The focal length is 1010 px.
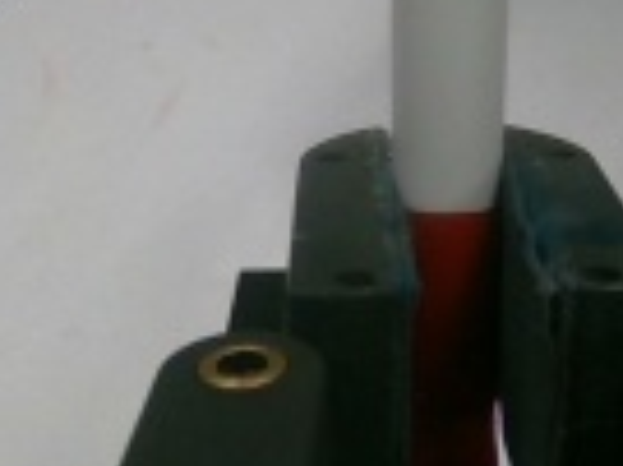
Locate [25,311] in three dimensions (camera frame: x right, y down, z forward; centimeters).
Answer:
(-4.6, 1.3, 16.5)

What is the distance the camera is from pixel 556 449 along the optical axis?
0.077 m

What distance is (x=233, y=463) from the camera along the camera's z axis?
0.062 m

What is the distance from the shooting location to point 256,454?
0.063 metres

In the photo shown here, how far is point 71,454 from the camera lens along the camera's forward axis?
145 mm

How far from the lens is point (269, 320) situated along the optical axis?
0.087m

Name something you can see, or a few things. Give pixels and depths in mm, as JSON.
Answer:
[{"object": "red-and-white marker", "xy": [436, 6], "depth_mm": 83}]

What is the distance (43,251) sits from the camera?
174 mm

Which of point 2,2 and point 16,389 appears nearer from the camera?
point 16,389

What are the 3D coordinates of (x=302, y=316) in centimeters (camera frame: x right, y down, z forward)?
(-0.1, 0.6, 7.7)

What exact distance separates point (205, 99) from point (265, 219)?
35 millimetres

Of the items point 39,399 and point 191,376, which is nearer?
point 191,376

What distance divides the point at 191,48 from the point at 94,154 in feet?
0.111

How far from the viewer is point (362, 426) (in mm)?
78

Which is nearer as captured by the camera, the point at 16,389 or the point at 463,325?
the point at 463,325

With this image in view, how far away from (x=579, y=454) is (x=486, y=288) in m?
0.022

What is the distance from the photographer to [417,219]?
9.3 centimetres

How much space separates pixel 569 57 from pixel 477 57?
119mm
